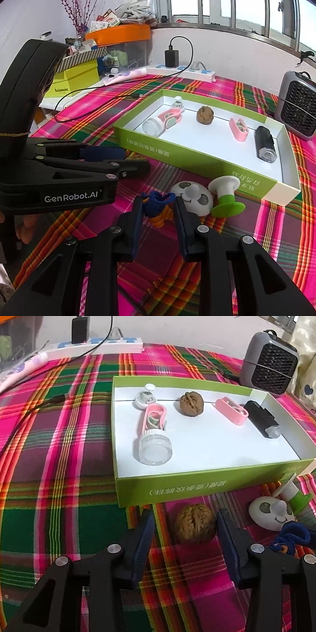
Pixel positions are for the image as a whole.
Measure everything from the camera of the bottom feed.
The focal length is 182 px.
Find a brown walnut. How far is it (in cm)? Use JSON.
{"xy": [195, 528], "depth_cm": 10.7}
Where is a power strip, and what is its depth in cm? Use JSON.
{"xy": [118, 346], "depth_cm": 31.5}
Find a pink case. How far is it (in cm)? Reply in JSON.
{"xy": [232, 411], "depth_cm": 22.5}
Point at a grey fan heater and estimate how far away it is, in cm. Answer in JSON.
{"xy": [270, 364], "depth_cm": 28.0}
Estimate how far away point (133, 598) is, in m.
0.09
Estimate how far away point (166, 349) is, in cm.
40.2
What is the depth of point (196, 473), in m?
0.12
